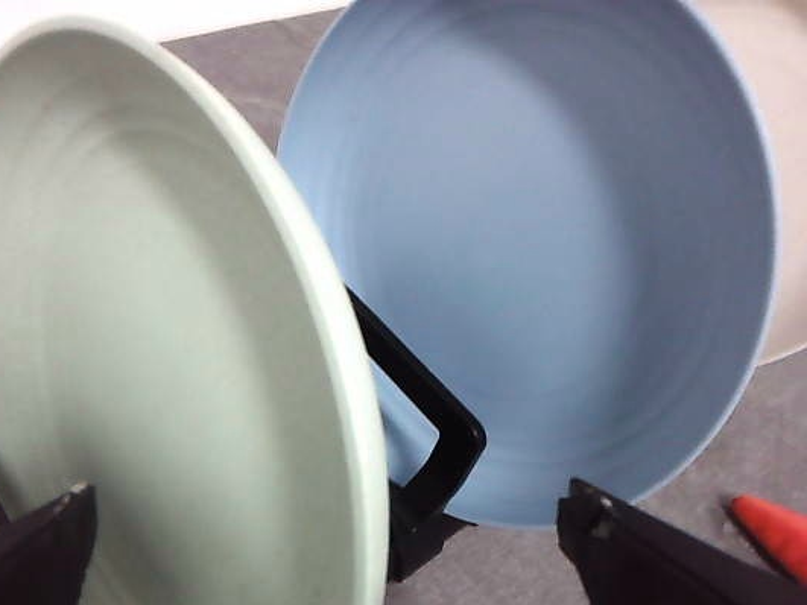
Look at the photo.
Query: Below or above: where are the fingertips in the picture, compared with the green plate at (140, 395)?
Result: below
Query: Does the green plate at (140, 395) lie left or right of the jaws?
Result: left
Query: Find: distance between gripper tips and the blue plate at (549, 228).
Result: approximately 16.1 cm
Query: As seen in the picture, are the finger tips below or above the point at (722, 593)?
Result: above
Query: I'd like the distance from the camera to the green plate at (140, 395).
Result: approximately 20.2 cm
